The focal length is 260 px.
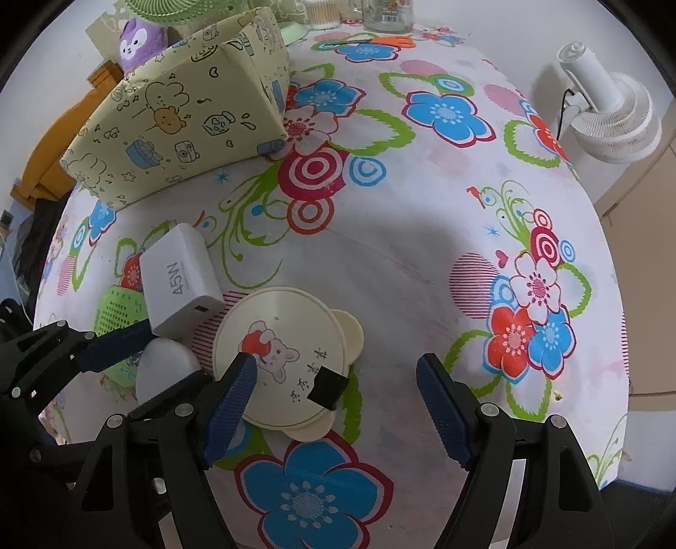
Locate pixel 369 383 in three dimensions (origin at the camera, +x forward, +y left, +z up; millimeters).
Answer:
(122, -17, -46)

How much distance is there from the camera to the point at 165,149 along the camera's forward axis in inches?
5.56

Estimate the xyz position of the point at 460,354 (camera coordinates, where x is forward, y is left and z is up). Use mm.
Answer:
(119, -63, -34)

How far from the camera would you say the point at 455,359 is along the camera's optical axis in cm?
11.9

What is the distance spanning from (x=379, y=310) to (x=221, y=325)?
0.09 meters

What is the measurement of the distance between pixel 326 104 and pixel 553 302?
233 millimetres

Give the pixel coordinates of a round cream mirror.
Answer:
(287,350)

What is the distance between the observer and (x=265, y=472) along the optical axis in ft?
0.37

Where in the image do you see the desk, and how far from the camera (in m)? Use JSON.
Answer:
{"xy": [422, 262], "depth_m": 0.136}

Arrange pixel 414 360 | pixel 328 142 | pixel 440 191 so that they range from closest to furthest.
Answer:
pixel 414 360 → pixel 440 191 → pixel 328 142

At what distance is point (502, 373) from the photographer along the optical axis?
112mm

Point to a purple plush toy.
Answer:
(140, 42)

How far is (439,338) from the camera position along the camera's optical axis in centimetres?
12.3

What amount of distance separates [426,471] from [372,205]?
0.15 m

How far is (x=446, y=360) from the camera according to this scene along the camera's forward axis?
4.69 inches

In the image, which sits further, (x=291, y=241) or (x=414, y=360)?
(x=291, y=241)

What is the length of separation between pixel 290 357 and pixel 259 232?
0.08 metres

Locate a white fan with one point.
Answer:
[609, 113]

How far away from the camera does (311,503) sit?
104 millimetres

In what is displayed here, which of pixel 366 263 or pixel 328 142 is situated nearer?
pixel 366 263

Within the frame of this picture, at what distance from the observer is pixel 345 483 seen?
4.20 inches
